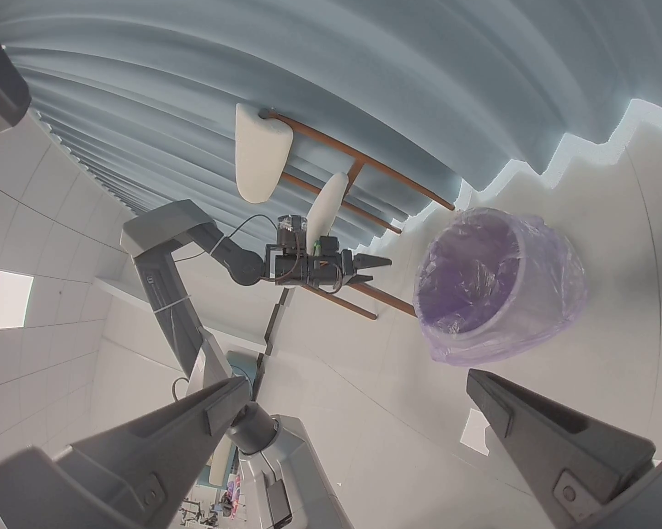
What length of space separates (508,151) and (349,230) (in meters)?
0.829

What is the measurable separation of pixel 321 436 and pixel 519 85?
1.522 meters

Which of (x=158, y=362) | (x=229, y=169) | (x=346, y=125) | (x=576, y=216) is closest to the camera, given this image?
(x=576, y=216)

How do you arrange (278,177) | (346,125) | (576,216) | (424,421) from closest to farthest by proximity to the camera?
(576,216)
(424,421)
(346,125)
(278,177)

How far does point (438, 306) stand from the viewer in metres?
0.406

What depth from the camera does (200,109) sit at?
740 mm

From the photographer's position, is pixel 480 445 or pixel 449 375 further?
pixel 449 375

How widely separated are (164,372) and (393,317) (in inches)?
169.94

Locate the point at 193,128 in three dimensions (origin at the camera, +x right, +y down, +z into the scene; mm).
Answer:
(-588, -559, 853)

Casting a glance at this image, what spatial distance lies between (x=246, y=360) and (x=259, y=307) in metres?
0.893

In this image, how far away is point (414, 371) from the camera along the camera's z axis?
0.675m

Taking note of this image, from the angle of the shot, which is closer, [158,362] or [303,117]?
[303,117]

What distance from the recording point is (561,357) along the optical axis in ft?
0.986

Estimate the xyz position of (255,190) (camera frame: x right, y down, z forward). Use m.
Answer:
(-0.308, -0.297, 0.928)

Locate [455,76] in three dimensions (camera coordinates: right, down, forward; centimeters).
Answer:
(22.5, -36.0, 33.9)

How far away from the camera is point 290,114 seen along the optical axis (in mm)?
634

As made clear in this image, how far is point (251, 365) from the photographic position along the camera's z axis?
3568mm

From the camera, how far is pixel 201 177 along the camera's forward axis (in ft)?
4.063

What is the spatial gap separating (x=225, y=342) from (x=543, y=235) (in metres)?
4.190

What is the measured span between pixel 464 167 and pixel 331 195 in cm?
39.7

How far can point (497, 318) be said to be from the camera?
0.834ft

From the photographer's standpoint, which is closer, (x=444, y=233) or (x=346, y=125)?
(x=444, y=233)

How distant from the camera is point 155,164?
4.031 feet
